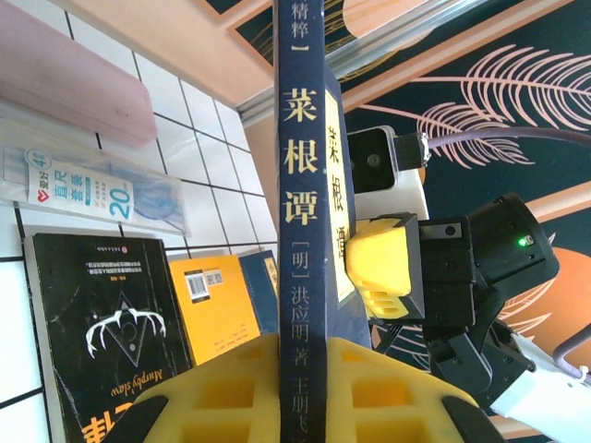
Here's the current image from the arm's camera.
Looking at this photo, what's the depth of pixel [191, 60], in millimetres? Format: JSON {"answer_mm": 632}
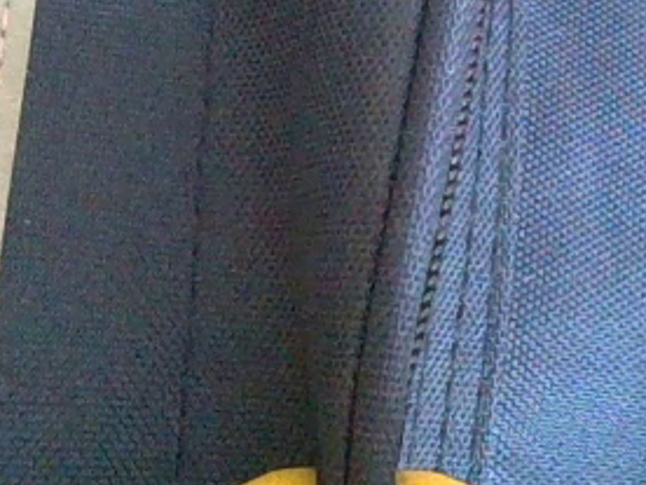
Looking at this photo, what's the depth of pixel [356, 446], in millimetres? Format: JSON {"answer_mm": 83}
